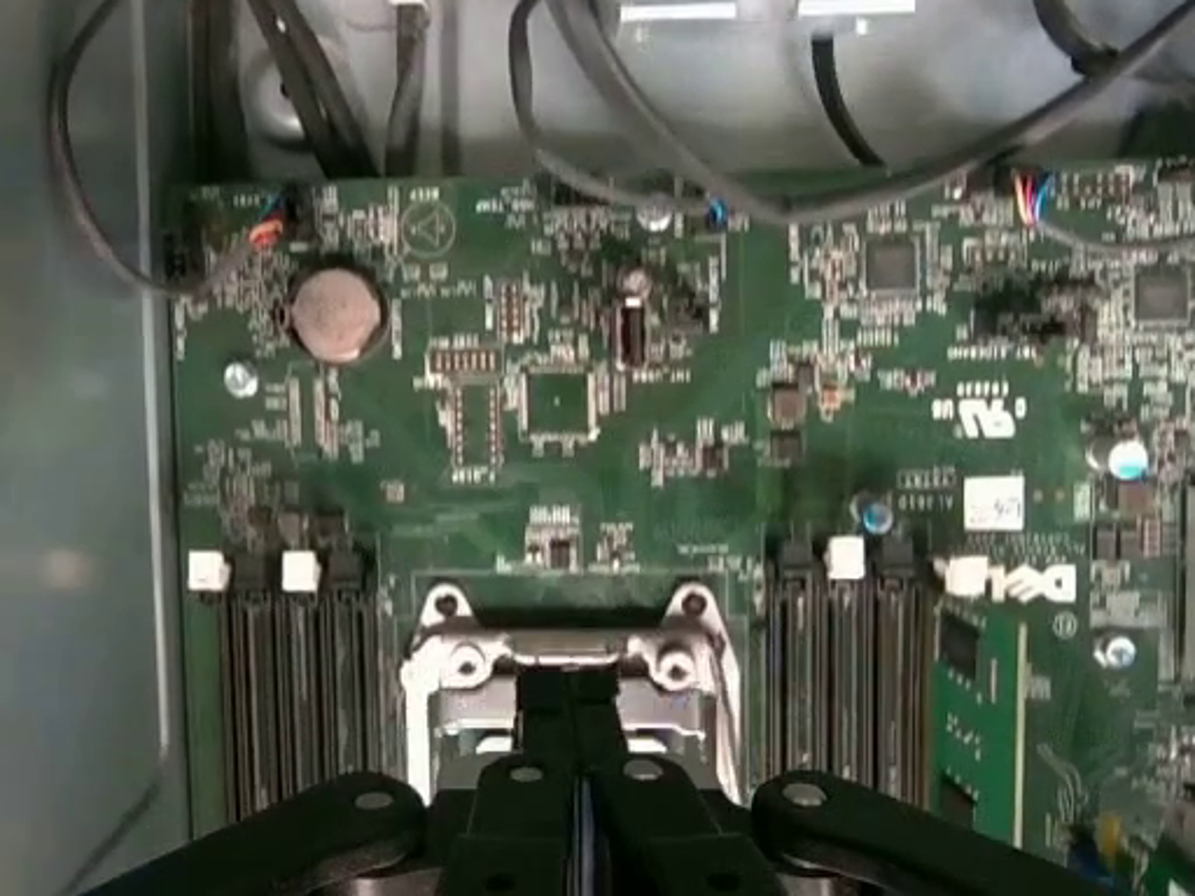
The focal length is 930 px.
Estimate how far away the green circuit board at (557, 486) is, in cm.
20.9
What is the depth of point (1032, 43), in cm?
21.1
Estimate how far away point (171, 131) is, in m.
0.213
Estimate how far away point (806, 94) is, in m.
0.213
